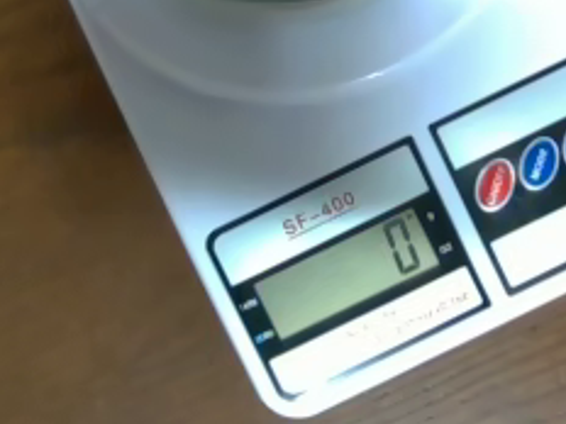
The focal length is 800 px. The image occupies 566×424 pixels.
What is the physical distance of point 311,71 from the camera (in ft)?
0.712

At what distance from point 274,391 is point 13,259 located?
0.095 meters

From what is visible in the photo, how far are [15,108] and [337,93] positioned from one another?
4.28 inches

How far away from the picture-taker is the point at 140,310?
25.1 cm

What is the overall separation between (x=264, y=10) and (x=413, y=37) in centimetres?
5.8

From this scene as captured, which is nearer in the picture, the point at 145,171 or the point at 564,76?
the point at 564,76

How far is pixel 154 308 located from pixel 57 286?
3.2 cm

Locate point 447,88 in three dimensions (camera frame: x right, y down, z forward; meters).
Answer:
(0.048, -0.036, 0.232)

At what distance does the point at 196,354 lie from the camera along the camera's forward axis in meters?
0.249

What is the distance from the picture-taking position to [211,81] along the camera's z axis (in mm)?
222

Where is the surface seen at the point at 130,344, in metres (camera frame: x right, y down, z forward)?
(-0.048, 0.042, 0.251)

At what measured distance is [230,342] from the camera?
0.232 m

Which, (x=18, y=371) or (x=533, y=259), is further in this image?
(x=18, y=371)

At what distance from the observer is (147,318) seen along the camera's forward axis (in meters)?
0.251

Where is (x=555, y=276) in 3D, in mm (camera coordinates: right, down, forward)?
(80, 19, 232)

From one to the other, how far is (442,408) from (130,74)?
0.139 meters

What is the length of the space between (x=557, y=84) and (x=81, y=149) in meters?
0.149

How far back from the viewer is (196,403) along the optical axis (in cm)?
24.8

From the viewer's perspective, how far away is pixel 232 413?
0.247m

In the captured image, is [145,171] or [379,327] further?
[145,171]

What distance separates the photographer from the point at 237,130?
233 millimetres
